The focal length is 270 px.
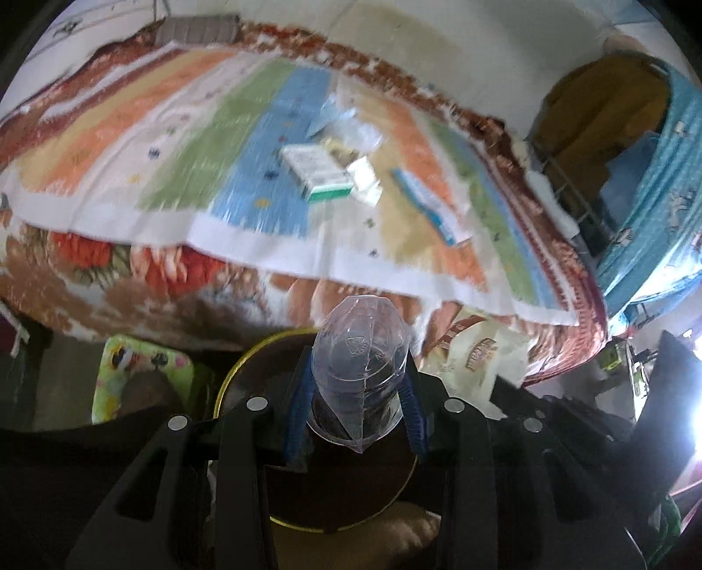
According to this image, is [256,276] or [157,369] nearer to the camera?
[256,276]

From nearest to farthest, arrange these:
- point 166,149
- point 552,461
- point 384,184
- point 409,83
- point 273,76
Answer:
point 552,461
point 166,149
point 384,184
point 273,76
point 409,83

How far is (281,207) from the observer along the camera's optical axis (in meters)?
0.31

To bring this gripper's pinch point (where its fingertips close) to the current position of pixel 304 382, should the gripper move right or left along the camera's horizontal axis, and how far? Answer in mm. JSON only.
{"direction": "left", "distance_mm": 19}

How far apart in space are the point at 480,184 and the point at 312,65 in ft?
2.28

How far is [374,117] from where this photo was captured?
0.61 m

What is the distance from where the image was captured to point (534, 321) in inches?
18.05

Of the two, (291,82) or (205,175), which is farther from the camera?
(291,82)

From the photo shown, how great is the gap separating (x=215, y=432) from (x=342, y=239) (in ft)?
0.92

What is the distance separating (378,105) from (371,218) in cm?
56.9

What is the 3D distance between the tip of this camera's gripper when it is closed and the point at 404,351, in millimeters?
27

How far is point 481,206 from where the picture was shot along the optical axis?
597 mm

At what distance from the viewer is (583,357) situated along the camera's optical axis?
589 mm

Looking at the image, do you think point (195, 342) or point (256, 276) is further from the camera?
point (195, 342)

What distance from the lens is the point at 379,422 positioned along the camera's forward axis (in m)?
0.12

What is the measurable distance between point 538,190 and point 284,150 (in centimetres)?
114.7

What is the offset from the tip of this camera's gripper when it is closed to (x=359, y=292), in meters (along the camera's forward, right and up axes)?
(0.180, 0.005, 0.032)

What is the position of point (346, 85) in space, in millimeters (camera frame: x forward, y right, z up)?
(681, -27, 653)

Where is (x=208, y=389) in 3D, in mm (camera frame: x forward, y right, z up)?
(509, -328, -222)

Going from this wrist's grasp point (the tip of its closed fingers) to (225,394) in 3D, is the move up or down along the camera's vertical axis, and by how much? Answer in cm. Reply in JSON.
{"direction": "down", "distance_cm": 7.1}

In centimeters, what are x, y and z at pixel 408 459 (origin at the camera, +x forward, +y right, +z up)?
(28.6, 6.7, -21.3)

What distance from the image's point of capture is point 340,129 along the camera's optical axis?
383mm

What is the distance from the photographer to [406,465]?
0.28 meters

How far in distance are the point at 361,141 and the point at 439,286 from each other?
10.26 inches

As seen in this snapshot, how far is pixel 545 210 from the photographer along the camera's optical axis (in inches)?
35.11

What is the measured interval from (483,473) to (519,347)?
0.12 metres

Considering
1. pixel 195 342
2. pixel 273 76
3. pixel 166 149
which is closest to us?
pixel 166 149
